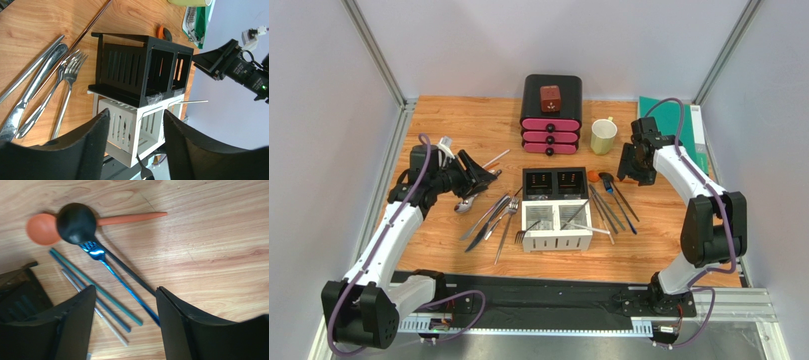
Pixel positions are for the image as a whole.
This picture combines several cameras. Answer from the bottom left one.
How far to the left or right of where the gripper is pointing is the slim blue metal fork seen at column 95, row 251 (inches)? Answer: 1.6 inches left
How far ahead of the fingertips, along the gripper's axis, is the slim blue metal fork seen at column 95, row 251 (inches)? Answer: 3.0 inches
